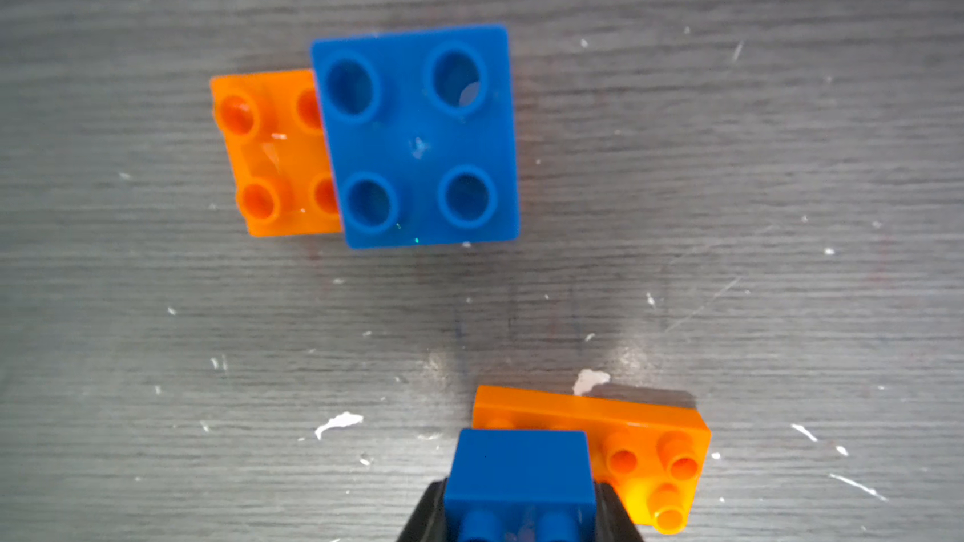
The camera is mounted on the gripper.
In the wrist camera image, the vertical offset of the orange brick located at (264,104) from the gripper's pointing line is 3.3 in up.
The remaining forward travel before the fingers are even with the orange brick located at (264,104) is 0.7 in.
Aiming the end effector at the free blue brick located at (519,492) requires, in the camera image, a move up.
The TCP must translate sideways to align with the orange brick located at (264,104), by 2.1 in to the left.
